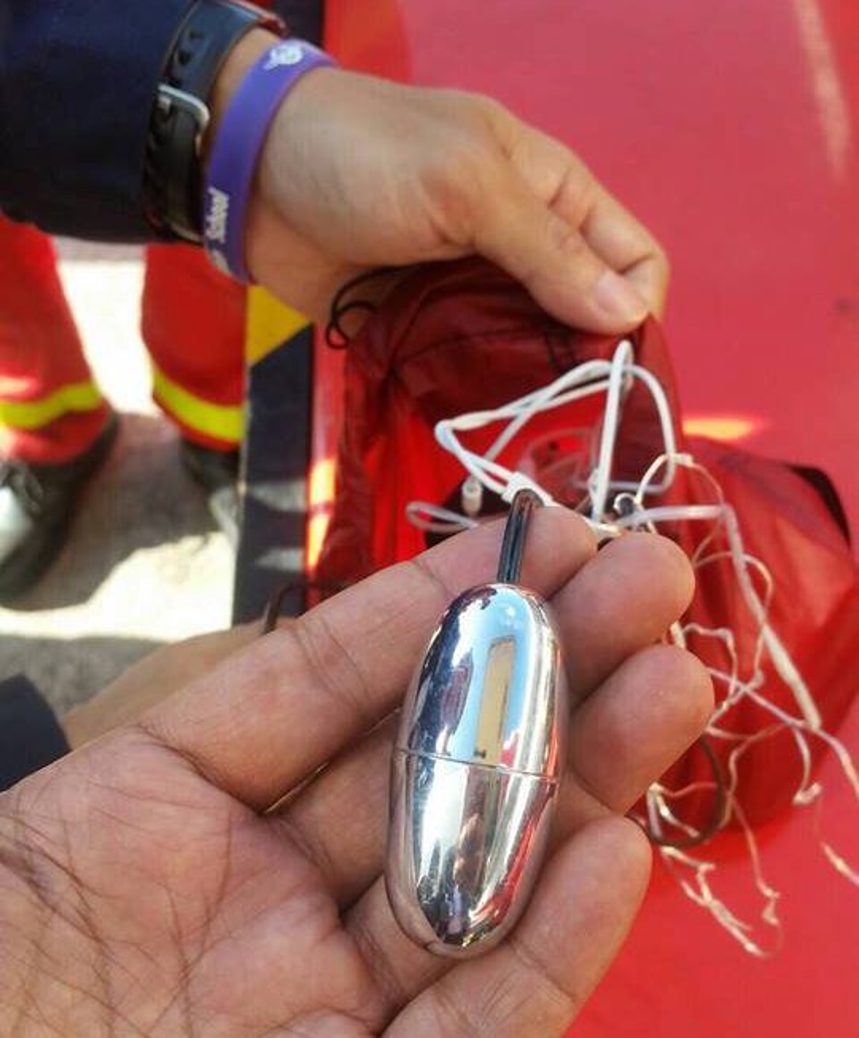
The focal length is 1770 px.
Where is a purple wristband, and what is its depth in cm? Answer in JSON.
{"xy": [248, 148], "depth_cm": 47.7}
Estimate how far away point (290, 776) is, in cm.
40.1
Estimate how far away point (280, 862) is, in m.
0.391
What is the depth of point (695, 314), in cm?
52.5
